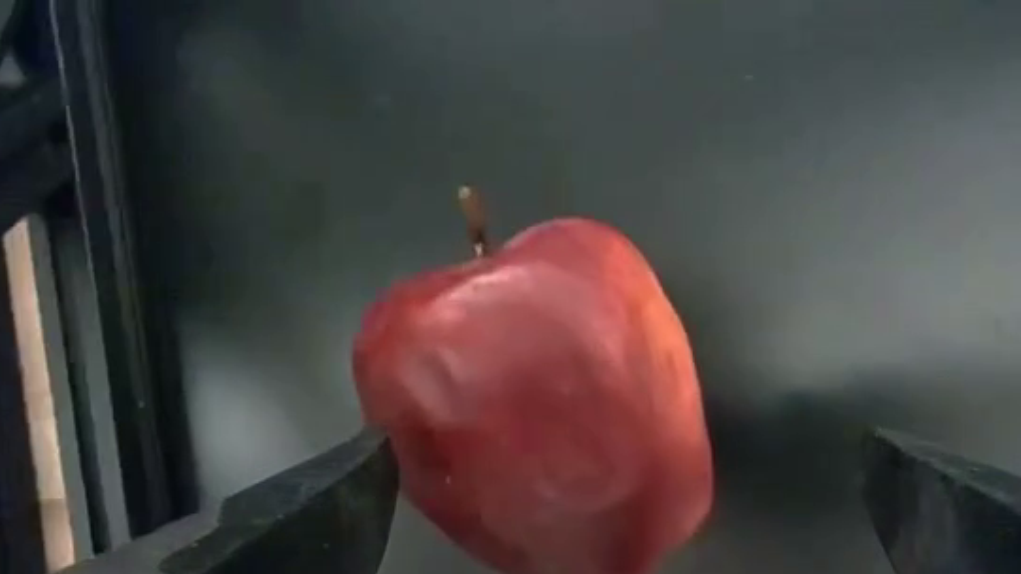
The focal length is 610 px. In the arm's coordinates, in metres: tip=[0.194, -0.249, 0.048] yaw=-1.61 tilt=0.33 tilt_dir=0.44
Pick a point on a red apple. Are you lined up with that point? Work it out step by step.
Red apple: pixel (533, 408)
Going straight down, the gripper lands at: (634, 450)
Error right in the picture ≈ -0.018 m
Error up in the picture ≈ 0.007 m
Picture right, in the arm's axes = (cos(yaw), sin(yaw)) = (cos(-1.61), sin(-1.61)) = (-0.039, -0.999)
Picture up, in the arm's axes = (-sin(yaw), cos(yaw)) = (0.999, -0.039)
Move = error right × picture right + error up × picture up = -0.018 × (-0.039, -0.999) + 0.007 × (0.999, -0.039) = (0.008, 0.018) m
New position = tip + move = (0.194, -0.249) + (0.008, 0.018) = (0.202, -0.231) m
Length of the move = √(0.008² + 0.018²) = 0.01970 m
Lined up (within 0.02 m)? 0.01970 < 0.02, so yes
